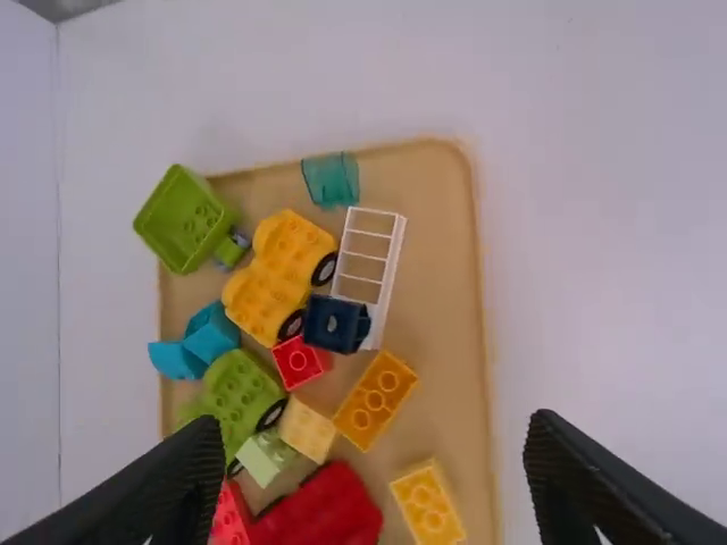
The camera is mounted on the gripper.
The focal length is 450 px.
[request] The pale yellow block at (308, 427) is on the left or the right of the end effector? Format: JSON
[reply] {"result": "left"}
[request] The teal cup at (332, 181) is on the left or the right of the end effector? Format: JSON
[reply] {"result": "left"}
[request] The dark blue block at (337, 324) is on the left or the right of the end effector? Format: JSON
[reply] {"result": "left"}
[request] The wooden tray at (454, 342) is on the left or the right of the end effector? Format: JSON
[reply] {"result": "right"}
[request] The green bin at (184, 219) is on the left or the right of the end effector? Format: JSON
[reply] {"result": "left"}
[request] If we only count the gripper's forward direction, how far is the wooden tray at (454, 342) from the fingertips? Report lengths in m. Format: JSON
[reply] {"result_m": 0.185}
